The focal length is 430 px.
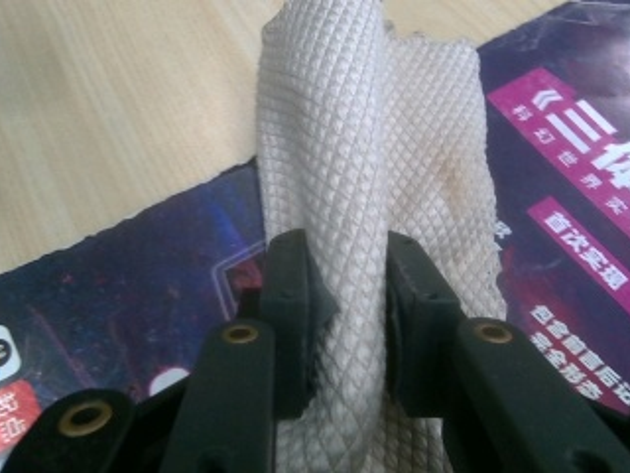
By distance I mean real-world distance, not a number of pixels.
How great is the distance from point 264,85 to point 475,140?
55mm

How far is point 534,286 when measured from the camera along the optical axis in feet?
0.39

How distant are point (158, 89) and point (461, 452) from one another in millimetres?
134

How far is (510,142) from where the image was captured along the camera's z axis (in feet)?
0.44

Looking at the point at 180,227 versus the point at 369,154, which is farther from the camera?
the point at 180,227

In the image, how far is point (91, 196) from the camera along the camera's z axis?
0.12 metres

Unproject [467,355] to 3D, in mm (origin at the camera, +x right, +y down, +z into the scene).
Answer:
(22, 17, 63)

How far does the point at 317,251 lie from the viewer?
8.4 centimetres

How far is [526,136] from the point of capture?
0.444ft

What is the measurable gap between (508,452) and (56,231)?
4.86 inches

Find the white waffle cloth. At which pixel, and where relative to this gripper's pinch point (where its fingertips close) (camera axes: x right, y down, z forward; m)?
(347, 148), offset (0.001, -0.024, -0.028)

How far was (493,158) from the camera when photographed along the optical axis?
13.2 centimetres

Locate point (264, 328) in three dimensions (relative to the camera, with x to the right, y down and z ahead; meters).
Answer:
(-0.008, 0.014, 0.067)

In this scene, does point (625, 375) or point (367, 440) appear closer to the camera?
point (367, 440)

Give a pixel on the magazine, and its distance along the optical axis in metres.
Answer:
[128, 304], 0.108 metres

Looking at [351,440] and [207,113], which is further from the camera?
[207,113]

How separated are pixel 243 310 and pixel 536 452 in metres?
0.05

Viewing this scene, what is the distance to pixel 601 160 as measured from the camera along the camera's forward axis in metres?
0.14

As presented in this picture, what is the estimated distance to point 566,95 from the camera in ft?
0.47
